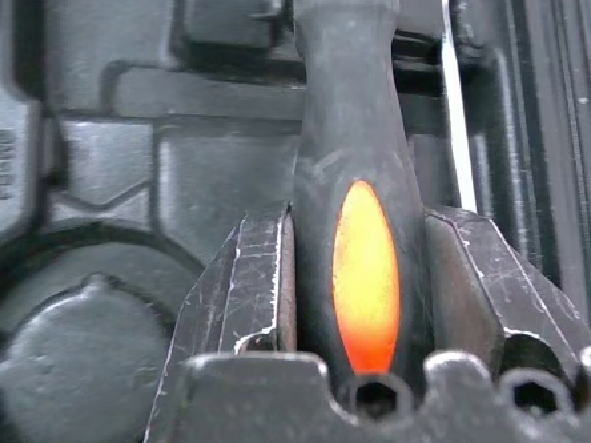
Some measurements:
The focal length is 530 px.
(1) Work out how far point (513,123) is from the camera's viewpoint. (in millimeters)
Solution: Point (513,123) sits about 121 mm away.
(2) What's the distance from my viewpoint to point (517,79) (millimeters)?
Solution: Close to 123 mm.
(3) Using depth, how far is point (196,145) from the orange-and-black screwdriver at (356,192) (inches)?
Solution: Close to 1.4 in.
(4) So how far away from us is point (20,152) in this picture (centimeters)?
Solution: 10.0 cm.
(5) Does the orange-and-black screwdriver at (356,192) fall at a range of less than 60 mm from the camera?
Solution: No
